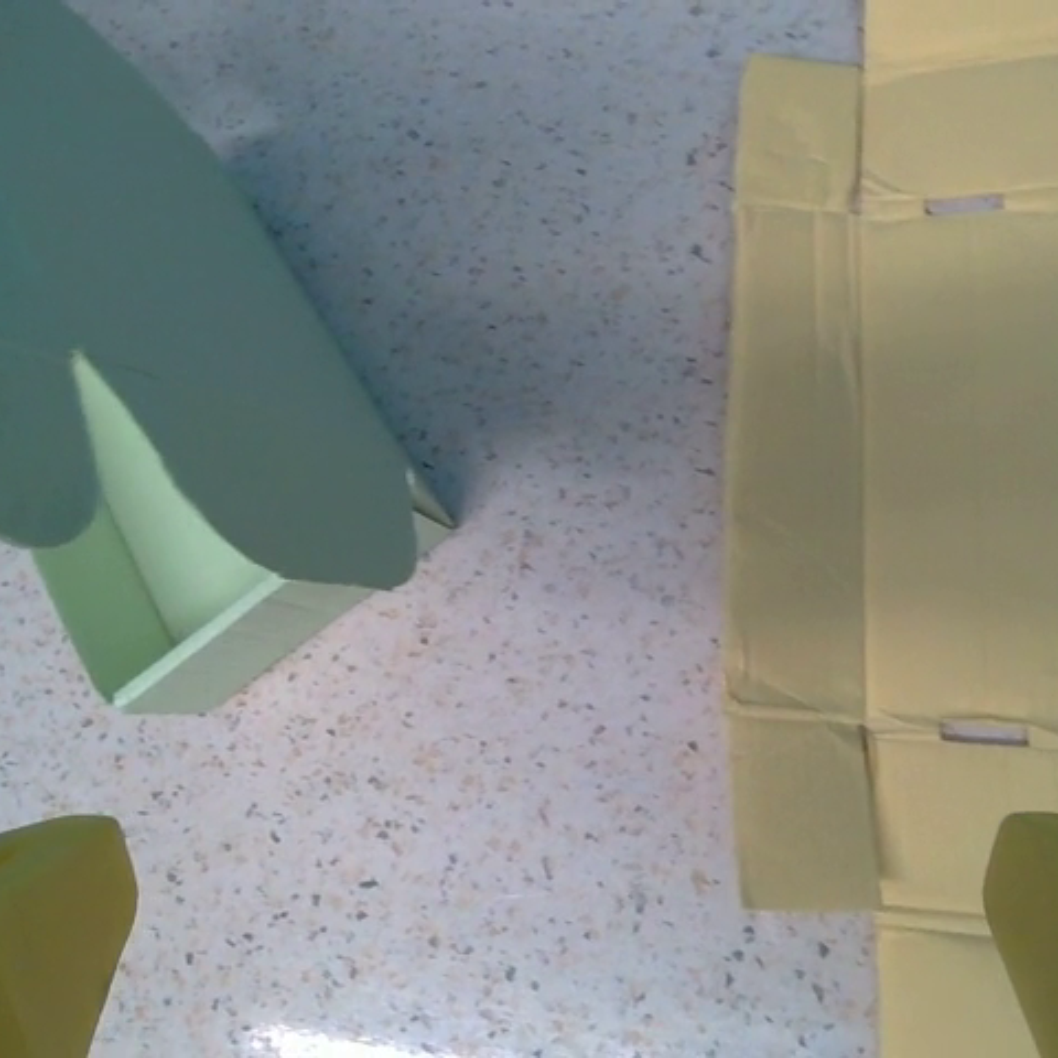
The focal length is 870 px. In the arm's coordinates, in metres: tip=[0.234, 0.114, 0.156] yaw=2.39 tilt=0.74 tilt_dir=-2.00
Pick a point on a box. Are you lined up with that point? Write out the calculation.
Box: pixel (166, 596)
Where the gripper would land if lowered straight down: (705, 789)
Error right in the picture: about -0.176 m
Error up in the picture: about 0.060 m
Picture right, in the arm's axes = (cos(yaw), sin(yaw)) = (cos(2.39), sin(2.39)) = (-0.731, 0.683)
Picture up, in the arm's axes = (-sin(yaw), cos(yaw)) = (-0.683, -0.731)
Move = error right * picture right + error up * picture up = -0.176 * (-0.731, 0.683) + 0.060 * (-0.683, -0.731) = (0.088, -0.164) m
New position = tip + move = (0.234, 0.114) + (0.088, -0.164) = (0.322, -0.050) m
Length of the move = sqrt(0.088^2 + (-0.164)^2) = 0.186 m
Lined up (within 0.02 m)? 0.186 >= 0.02, so no
